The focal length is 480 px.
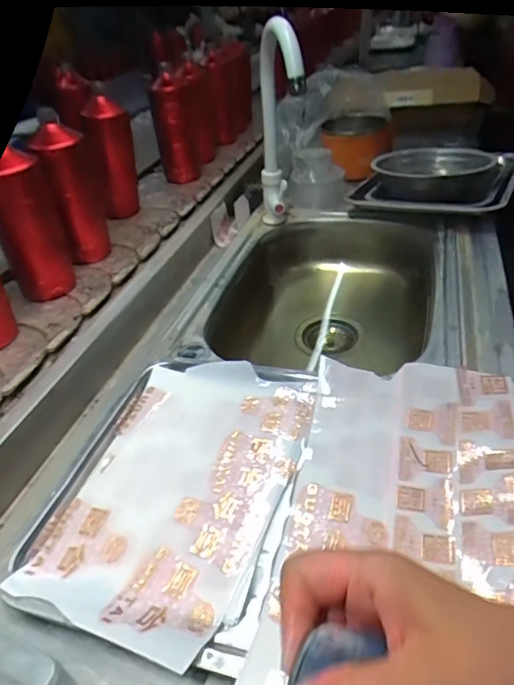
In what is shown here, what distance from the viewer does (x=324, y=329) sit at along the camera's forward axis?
0.748m

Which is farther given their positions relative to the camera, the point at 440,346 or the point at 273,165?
the point at 273,165

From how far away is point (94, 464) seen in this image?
45.8cm

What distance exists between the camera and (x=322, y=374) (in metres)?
0.504

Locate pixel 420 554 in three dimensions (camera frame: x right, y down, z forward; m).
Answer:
(0.124, 0.160, 0.362)

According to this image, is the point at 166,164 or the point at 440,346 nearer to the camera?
the point at 440,346

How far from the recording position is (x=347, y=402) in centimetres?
48.1

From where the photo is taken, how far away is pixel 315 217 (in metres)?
0.913

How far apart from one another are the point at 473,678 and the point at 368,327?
653 mm

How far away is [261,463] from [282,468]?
0.067 feet

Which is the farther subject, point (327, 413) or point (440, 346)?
point (440, 346)

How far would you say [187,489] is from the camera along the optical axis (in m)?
0.427

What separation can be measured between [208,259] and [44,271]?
0.292 meters

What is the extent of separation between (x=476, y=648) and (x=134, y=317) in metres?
0.565

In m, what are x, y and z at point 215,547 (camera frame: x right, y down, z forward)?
(-0.033, 0.163, 0.382)

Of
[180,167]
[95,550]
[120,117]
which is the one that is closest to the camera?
[95,550]

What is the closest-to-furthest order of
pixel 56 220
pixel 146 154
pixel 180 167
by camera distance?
pixel 56 220 → pixel 180 167 → pixel 146 154

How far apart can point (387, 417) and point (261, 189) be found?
0.590 meters

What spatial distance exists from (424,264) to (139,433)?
57.8cm

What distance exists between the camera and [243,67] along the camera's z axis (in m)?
1.300

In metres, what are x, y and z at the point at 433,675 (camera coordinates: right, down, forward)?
(0.068, 0.129, 0.185)

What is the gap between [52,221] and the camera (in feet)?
2.189

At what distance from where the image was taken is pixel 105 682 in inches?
12.52
